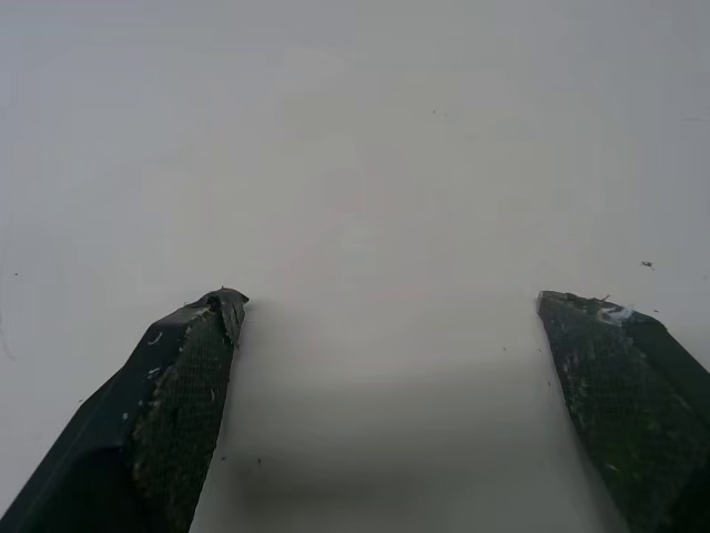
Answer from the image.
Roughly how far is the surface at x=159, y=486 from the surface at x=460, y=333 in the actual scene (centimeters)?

6.7 centimeters

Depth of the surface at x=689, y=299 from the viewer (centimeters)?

10.1 centimeters

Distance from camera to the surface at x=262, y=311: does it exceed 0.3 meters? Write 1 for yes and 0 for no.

0

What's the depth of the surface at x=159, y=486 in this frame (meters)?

0.062 meters

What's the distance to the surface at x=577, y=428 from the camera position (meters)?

0.081 meters

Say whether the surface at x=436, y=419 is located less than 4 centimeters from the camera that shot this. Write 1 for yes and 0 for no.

0

